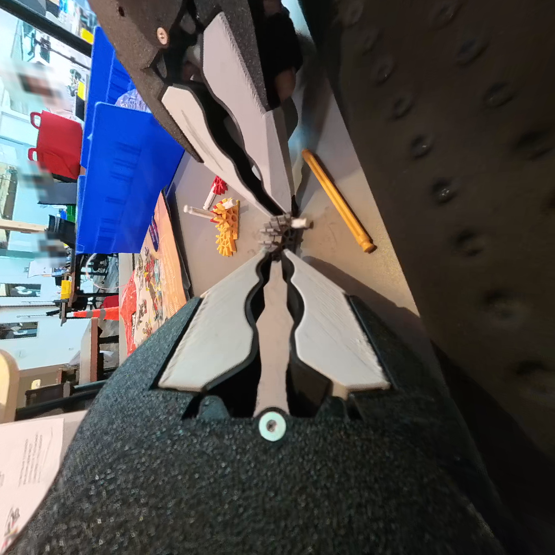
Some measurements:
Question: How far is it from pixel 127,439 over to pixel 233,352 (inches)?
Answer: 1.2 in

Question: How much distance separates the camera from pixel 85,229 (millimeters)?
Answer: 374 mm

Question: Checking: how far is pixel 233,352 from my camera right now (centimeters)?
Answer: 7.2 cm

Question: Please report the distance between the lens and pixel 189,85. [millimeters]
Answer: 133 mm

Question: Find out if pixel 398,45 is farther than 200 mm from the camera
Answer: No

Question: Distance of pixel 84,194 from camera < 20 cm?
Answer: No

